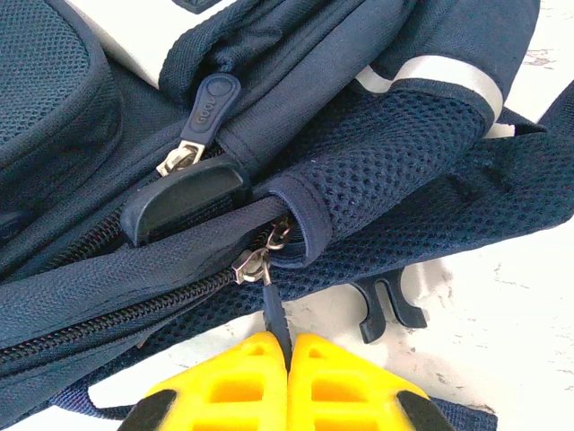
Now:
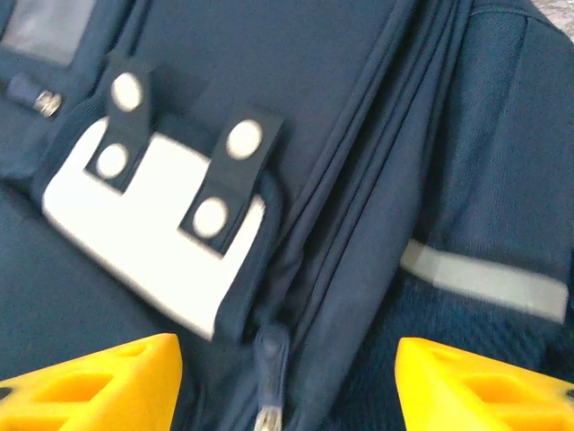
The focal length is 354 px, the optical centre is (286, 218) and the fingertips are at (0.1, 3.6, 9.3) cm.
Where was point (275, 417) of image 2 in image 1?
[195, 154]
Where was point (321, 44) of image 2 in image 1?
out of view
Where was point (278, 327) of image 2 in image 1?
[233, 77]
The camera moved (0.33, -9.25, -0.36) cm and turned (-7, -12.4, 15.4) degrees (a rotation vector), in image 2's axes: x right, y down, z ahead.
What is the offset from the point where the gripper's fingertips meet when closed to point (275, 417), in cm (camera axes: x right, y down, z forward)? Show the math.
In image 1: (195, 154)
Lens distortion: small
Without the rotation = (195, 154) rotated by (7, 12.4, -15.4) degrees = (252, 128)
Shift in y = 128 − 417 = -289 px
Pixels from centre = 128 − 218 = -90 px
Depth = (focal length × move down − pixels from centre × move ahead) / shift = (354 × (-9.25) − (-90) × (-0.36)) / (-289) = (-3274.5 − 32.4) / (-289) = -3306.9 / (-289) = 11.4 cm
Right of the camera = (x − centre x) × depth / focal length = (275 − 286) × 11.4 / 354 = -0.4 cm
Down from the camera = (y − centre y) × depth / focal length = (417 − 218) × 11.4 / 354 = 6.4 cm
From the fingertips = (right, down, depth) − fingertips = (-0.4, 6.4, 11.4) − (0.1, 3.6, 9.3) = (-0.5, 2.8, 2.1) cm
Would the fingertips close on that exact spot? no
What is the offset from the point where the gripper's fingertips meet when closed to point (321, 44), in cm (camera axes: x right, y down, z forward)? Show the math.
In image 1: out of view, so can't triangulate
Estimated depth ≈ 12.9 cm
Right of the camera = (x − centre x) × depth / focal length = (321 − 286) × 12.9 / 354 = 1.3 cm
Down from the camera = (y − centre y) × depth / focal length = (44 − 218) × 12.9 / 354 = -6.3 cm
From the fingertips = (right, down, depth) − fingertips = (1.3, -6.3, 12.9) − (0.1, 3.6, 9.3) = (1.2, -9.9, 3.6) cm
Would the fingertips close on that exact spot? no
